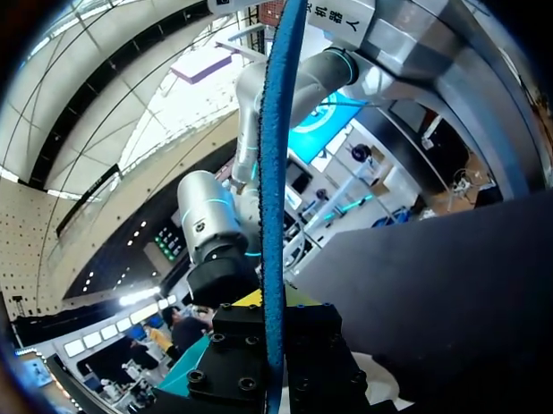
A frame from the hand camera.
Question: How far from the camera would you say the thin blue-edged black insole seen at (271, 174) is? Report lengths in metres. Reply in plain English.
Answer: Along the camera's viewing axis, the thin blue-edged black insole seen at (271, 174) is 0.050 metres out.

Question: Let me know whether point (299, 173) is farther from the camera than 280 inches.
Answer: No

